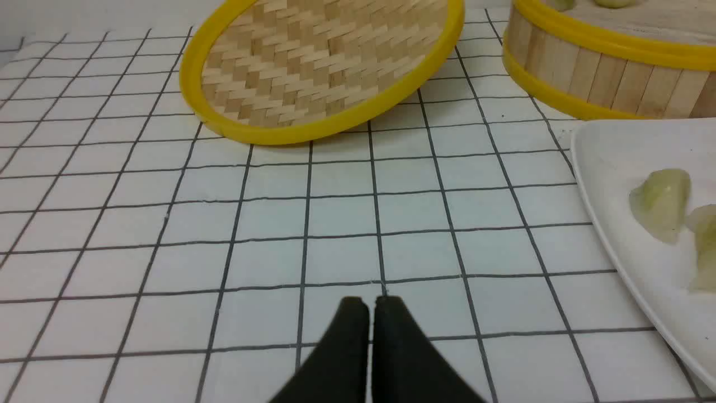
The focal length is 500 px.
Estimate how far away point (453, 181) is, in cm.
34.9
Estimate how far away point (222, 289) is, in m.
0.284
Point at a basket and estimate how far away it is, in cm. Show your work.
Location: (299, 66)
Edge pixels: (180, 72), (434, 72)
Size in the image = 434 - 180 = 254 px
Physical size ≈ 20.8 cm
Depth = focal length * physical size / size in the image = 500 * 20.8 / 254 = 40.9 cm
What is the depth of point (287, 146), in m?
0.378
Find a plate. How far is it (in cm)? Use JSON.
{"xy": [622, 149], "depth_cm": 35.0}
